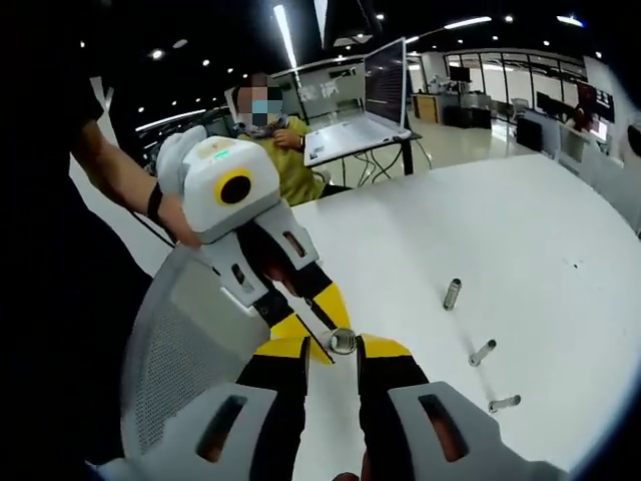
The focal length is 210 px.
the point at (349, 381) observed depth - 22.4 centimeters
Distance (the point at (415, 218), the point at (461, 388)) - 34.0 centimeters
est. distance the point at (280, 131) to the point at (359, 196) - 51.8 centimeters
